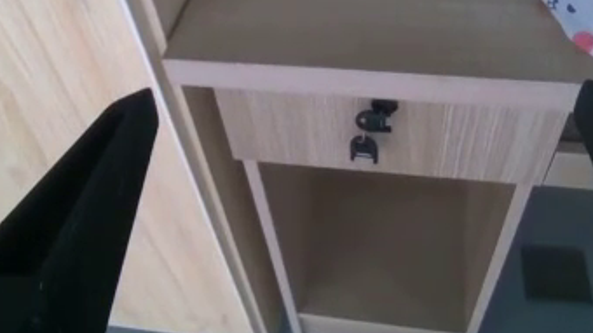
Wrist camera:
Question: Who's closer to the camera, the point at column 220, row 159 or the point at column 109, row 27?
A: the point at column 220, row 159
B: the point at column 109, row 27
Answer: B

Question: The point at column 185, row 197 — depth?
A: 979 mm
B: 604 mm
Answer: B

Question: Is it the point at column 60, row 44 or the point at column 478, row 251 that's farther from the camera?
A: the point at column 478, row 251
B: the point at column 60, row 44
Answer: A

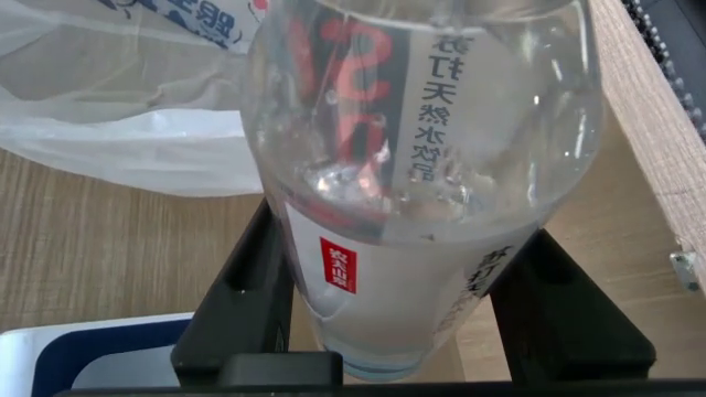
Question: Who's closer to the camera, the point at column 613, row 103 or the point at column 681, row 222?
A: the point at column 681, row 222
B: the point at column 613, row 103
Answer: A

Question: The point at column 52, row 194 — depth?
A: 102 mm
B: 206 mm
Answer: B

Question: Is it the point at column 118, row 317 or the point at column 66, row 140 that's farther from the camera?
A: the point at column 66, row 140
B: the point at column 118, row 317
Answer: B

